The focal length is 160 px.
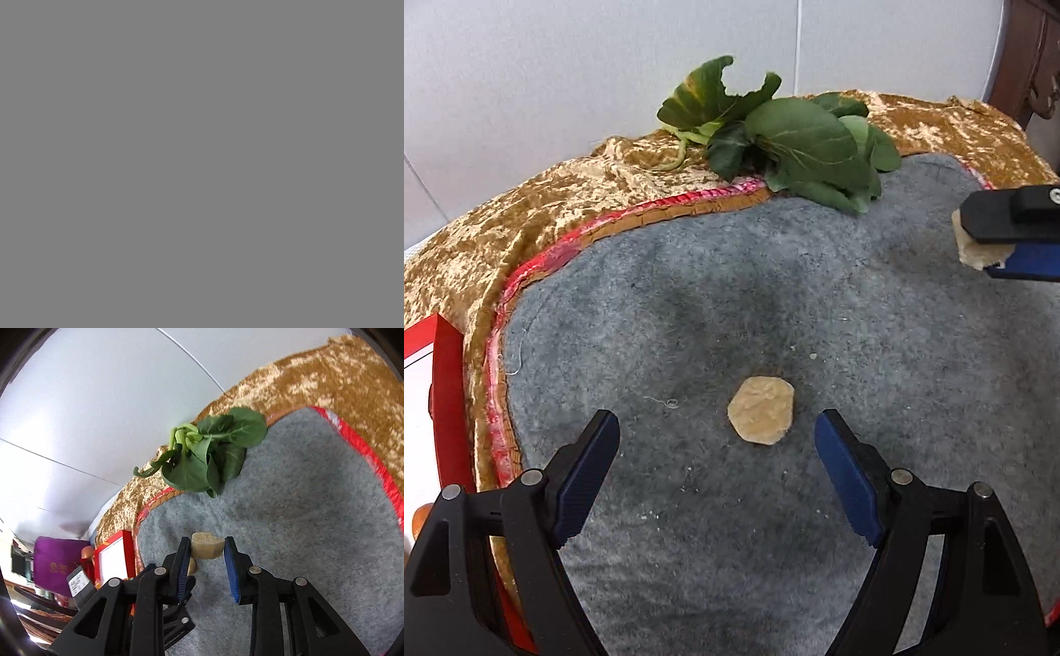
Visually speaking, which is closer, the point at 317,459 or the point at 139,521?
the point at 317,459

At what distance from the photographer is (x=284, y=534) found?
0.15m

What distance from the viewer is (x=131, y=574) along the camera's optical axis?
281 millimetres

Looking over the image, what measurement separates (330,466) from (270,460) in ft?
0.24

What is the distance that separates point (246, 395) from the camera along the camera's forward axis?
0.710ft

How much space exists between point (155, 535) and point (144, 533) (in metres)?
0.03

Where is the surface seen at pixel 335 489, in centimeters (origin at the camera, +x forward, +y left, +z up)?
(11.8, -13.0, 1.2)

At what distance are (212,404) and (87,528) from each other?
32.62 inches

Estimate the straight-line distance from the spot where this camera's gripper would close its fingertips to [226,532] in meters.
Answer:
0.07

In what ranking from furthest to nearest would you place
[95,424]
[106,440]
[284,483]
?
[106,440] > [95,424] > [284,483]

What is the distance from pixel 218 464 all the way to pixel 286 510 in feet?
0.33

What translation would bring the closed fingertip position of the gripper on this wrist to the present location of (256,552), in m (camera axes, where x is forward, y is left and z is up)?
(0.032, -0.055, -0.022)

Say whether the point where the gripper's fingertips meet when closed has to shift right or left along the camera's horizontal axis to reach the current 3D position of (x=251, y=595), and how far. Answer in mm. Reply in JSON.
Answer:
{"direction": "right", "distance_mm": 21}

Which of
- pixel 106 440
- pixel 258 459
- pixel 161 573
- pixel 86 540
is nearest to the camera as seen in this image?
pixel 161 573

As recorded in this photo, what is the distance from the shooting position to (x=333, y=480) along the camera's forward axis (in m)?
0.12

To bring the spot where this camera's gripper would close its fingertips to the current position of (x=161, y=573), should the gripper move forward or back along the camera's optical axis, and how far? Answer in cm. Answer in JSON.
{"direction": "back", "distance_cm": 5.4}

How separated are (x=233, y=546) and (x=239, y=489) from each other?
9.4cm

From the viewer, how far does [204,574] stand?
20.1 cm

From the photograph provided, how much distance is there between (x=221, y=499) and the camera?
0.636 feet

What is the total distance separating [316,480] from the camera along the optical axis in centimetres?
13.1

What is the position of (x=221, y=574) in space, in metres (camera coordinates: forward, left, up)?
(0.186, -0.019, -0.095)

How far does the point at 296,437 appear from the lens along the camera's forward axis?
14.6 centimetres

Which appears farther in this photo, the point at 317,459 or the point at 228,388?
the point at 228,388

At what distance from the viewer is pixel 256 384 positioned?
20.3 cm

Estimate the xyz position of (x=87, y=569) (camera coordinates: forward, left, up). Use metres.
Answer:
(0.405, 0.437, -0.250)

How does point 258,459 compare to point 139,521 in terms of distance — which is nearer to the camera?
point 258,459

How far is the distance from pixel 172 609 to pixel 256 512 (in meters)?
0.15
